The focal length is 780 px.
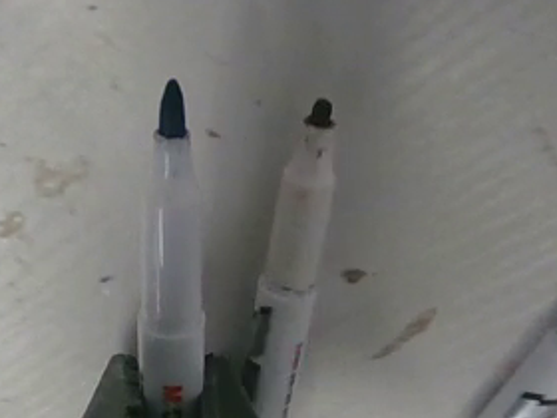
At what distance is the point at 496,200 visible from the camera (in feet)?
0.42

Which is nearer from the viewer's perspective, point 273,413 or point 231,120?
point 231,120

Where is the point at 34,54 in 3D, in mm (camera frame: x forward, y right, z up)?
(116, -37, 23)

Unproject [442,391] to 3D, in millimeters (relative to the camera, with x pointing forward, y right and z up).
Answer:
(149, 31, -35)

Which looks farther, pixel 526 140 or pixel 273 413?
pixel 273 413

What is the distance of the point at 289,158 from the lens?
0.12 meters

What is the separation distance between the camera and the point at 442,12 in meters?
0.11

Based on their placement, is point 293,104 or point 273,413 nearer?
point 293,104

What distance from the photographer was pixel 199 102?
12.0 cm

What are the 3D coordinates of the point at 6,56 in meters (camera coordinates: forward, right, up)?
(0.116, -0.041, 0.023)

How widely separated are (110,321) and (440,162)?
0.214 feet

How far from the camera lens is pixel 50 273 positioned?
13.7 cm

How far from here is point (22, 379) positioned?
15.0 centimetres

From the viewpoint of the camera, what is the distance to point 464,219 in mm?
129

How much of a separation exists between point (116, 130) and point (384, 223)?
0.05 m

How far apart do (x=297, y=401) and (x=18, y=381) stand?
57mm

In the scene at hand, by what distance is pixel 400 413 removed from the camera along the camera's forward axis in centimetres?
15.2

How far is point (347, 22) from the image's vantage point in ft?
0.37
